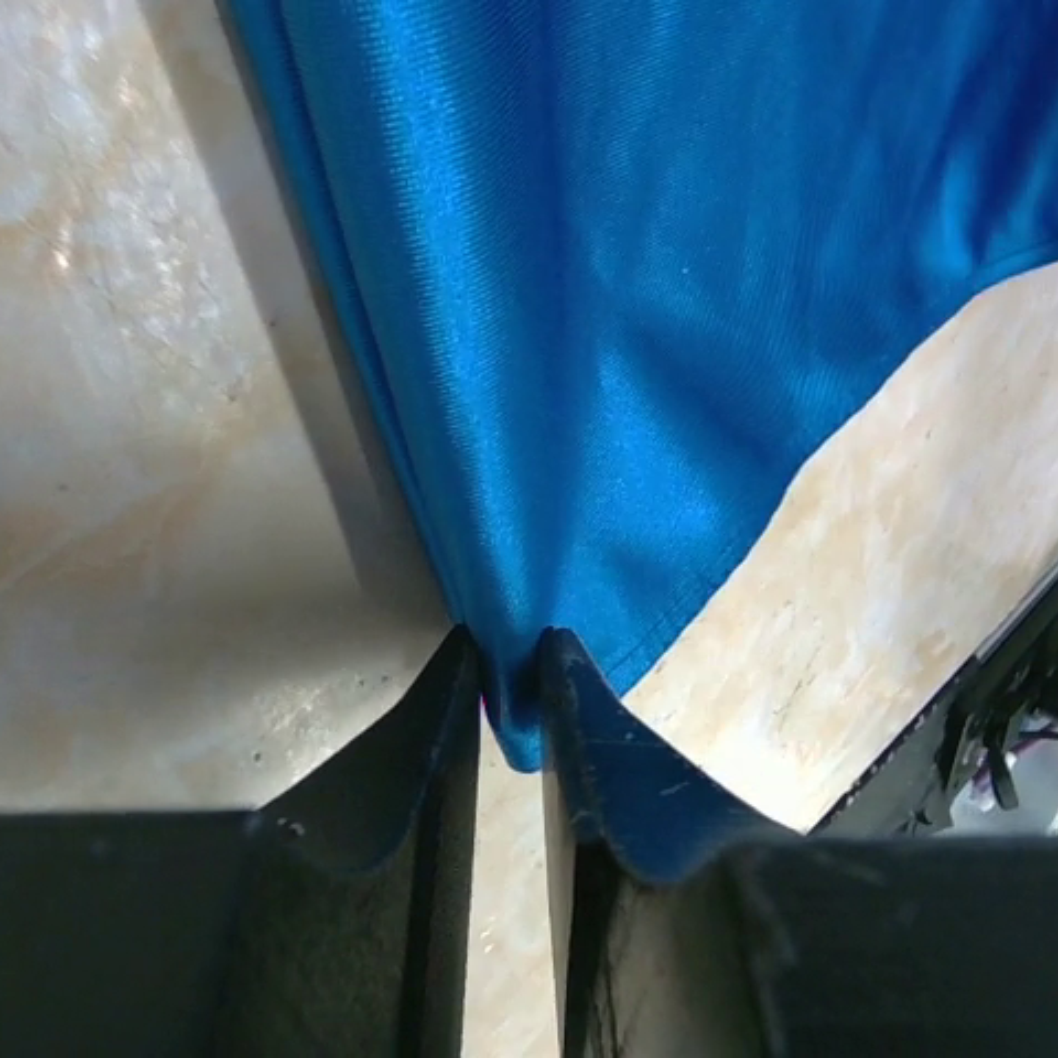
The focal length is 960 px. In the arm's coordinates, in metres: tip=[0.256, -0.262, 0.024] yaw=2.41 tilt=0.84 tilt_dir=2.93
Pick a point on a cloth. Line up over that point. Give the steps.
Cloth: at (662, 203)
Going straight down, the gripper lands at: (462, 622)
Gap right in the picture ≈ 0.035 m
Gap up in the picture ≈ 0.064 m
Picture right, in the arm's axes = (cos(yaw), sin(yaw)) = (cos(2.41), sin(2.41)) = (-0.744, 0.668)
Picture up, in the arm's axes = (-sin(yaw), cos(yaw)) = (-0.668, -0.744)
Move = gap right × picture right + gap up × picture up = 0.035 × (-0.744, 0.668) + 0.064 × (-0.668, -0.744) = (-0.069, -0.024) m
Goal = tip + move = (0.256, -0.262) + (-0.069, -0.024) = (0.187, -0.286) m
Distance to move = √((-0.069)² + (-0.024)²) = 0.073 m
Lined up before the move (within 0.02 m)? 0.073 ≥ 0.02, so no
